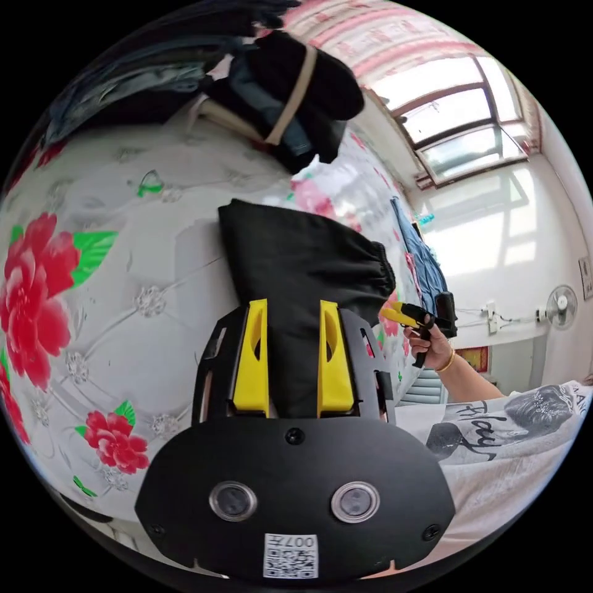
Taking depth into account, the spot at pixel (420, 216) and the spot at pixel (163, 333) are 2627 millimeters apart.
Taking depth into account, the spot at pixel (212, 288) and the spot at pixel (244, 231) are 82 millimeters apart.
Taking depth into account, the spot at pixel (283, 317) and the spot at pixel (418, 356) are 304 millimeters apart.
The spot at pixel (244, 231) has a depth from the camera of 208 millimeters.
The spot at pixel (418, 356) and the spot at pixel (163, 333) differ in depth, and the closer of them is the spot at pixel (163, 333).
Between the spot at pixel (420, 216) and the spot at pixel (212, 288), the greater distance from the camera belongs to the spot at pixel (420, 216).
The spot at pixel (283, 317) is at a depth of 220 millimeters.
